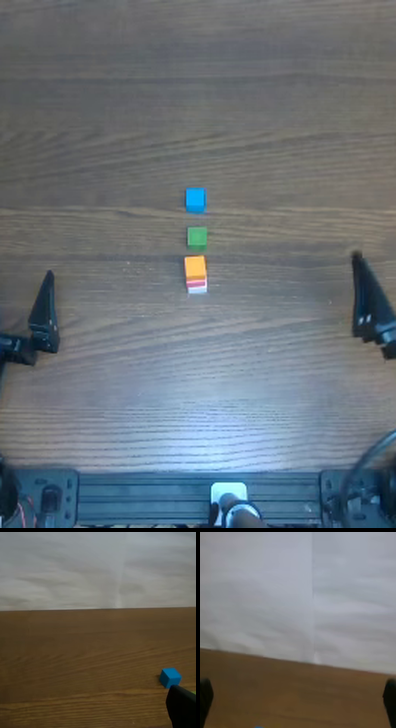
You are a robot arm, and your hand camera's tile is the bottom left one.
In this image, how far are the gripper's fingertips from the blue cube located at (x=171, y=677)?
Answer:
Approximately 29.5 centimetres.
